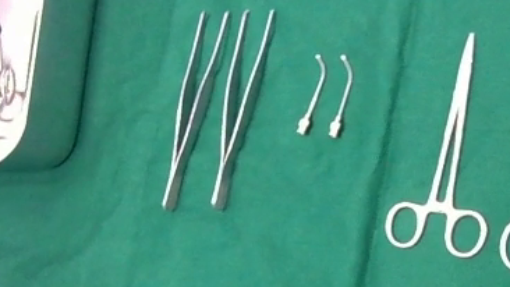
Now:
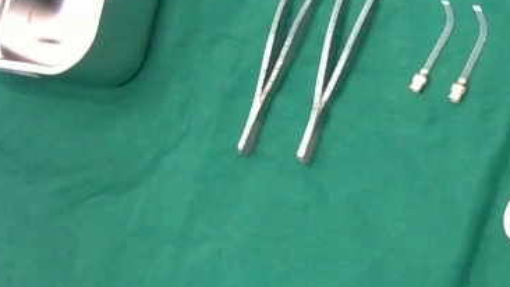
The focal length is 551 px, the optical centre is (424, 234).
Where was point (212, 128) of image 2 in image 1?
[140, 192]
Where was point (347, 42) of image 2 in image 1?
[242, 102]
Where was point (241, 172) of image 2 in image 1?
[169, 225]
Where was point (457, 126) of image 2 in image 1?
[339, 156]
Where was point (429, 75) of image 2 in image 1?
[312, 118]
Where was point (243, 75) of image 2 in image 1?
[162, 143]
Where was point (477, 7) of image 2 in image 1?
[343, 57]
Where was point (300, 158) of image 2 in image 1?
[214, 205]
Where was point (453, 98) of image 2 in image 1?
[333, 134]
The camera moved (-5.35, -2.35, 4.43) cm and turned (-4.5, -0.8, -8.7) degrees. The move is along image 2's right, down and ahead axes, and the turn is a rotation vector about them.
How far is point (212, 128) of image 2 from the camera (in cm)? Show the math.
Match in image 1: (140, 192)
Lens distortion: small
With the camera's turn undone = (140, 192) rotated by (4.5, 0.8, 8.7) degrees = (159, 106)
Disparity in x = 159 - 212 = -53 px
Pixels from centre = 159 - 424 = -265 px
Depth = (focal length * move right - pixels from centre * move ahead) / disparity = (551 * (-5.35) - (-265) * 4.43) / (-53) = (-2947.85 - (-1173.95)) / (-53) = -1773.9 / (-53) = 33.5 cm
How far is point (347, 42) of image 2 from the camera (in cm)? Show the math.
Match in image 1: (242, 102)
Lens distortion: small
With the camera's turn undone = (242, 102) rotated by (4.5, 0.8, 8.7) degrees = (272, 30)
Disparity in x = 272 - 347 = -75 px
Pixels from centre = 272 - 424 = -152 px
Depth = (focal length * move right - pixels from centre * move ahead) / disparity = (551 * (-5.35) - (-152) * 4.43) / (-75) = (-2947.85 - (-673.36)) / (-75) = -2274.49 / (-75) = 30.3 cm
